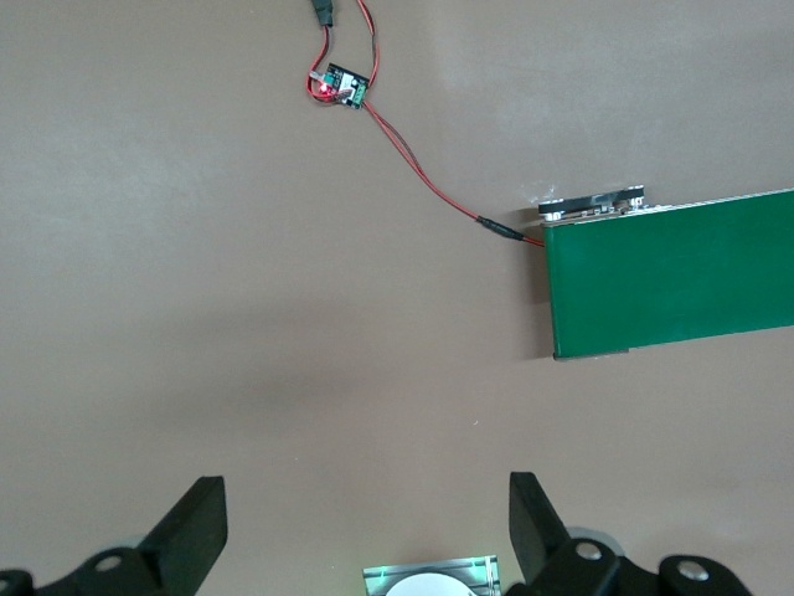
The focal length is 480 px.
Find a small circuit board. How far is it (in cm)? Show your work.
Position in the image: (349, 86)
Endpoints: (323, 78), (364, 95)
Size in pixels = √((364 - 323)² + (95 - 78)²) = 44 px
Real size ≈ 5.0 cm
Distance from the camera = focal length × real size / size in pixels = 480 × 5.0 / 44 = 54.5 cm
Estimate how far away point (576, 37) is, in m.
0.531
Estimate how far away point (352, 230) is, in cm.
58.7
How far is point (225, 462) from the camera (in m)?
0.663
